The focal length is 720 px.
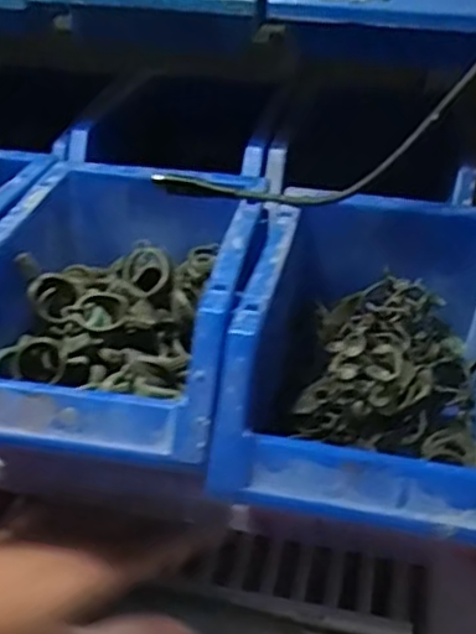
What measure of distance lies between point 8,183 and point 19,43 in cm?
15.7

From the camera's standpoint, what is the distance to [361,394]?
295 mm

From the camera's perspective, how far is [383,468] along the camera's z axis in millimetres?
268

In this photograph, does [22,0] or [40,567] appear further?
[22,0]

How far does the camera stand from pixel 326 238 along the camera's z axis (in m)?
0.380

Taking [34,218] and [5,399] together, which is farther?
[34,218]

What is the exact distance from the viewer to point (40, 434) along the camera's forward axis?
291 mm

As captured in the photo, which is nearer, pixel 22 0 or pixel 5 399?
pixel 5 399

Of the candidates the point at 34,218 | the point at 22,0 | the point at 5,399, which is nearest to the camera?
the point at 5,399

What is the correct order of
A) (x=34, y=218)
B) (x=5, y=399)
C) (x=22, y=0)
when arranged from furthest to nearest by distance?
1. (x=22, y=0)
2. (x=34, y=218)
3. (x=5, y=399)

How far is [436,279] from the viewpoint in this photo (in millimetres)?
390

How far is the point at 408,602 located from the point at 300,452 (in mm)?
176

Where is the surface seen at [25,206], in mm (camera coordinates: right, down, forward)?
(-104, -52, 361)

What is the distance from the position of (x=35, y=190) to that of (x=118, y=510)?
17.0 centimetres

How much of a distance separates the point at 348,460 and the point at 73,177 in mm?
226

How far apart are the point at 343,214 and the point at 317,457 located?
0.145m

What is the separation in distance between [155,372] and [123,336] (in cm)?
3.0

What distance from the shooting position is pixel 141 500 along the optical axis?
1.015 ft

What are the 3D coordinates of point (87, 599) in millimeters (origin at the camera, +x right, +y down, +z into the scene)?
(-68, 128, 309)

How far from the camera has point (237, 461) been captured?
0.887 ft

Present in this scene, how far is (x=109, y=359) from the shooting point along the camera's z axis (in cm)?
32.9

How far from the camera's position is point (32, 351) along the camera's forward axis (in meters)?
0.332

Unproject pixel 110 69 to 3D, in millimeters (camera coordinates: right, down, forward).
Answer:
(-89, -168, 530)
